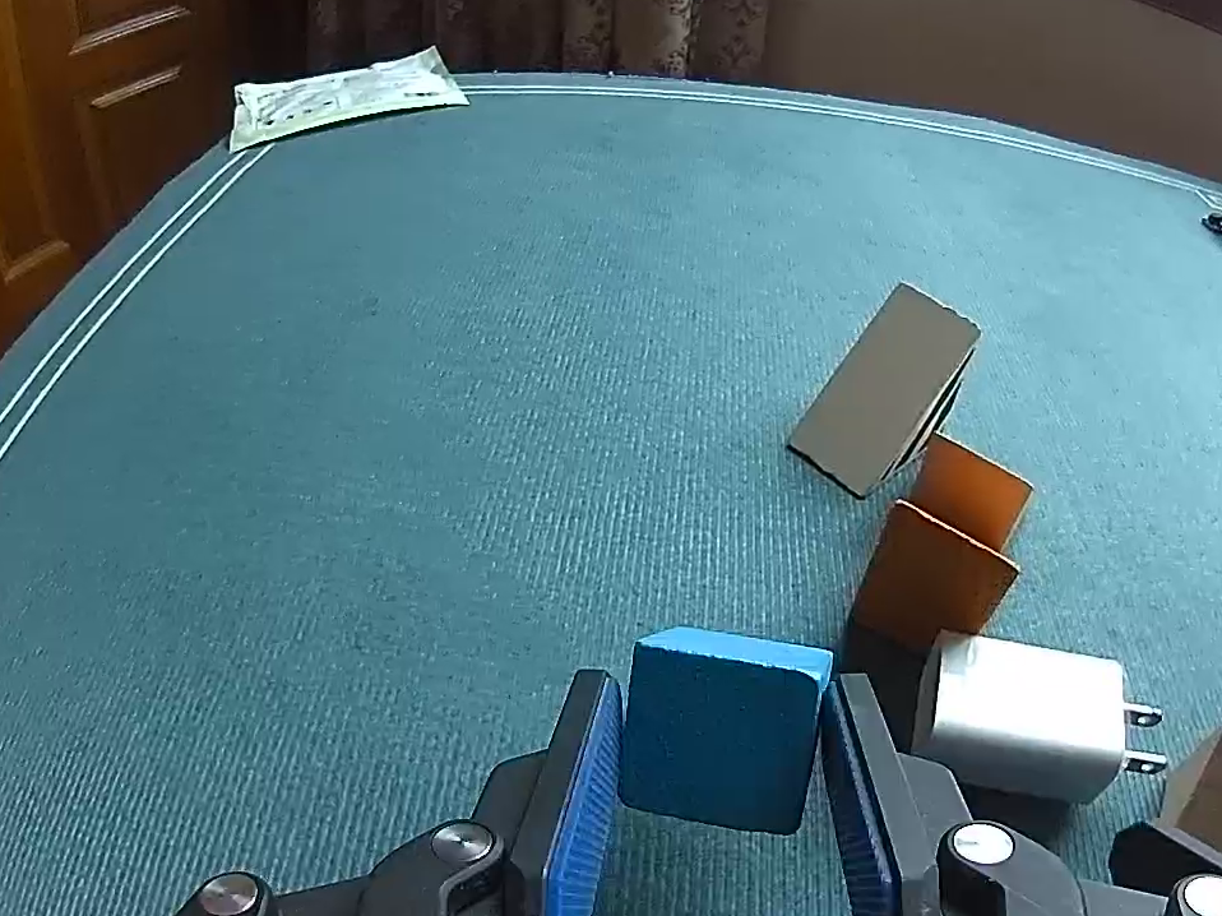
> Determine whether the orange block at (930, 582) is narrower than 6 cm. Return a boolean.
true
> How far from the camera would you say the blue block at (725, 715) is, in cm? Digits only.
11.4
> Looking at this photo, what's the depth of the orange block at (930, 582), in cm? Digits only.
15.9
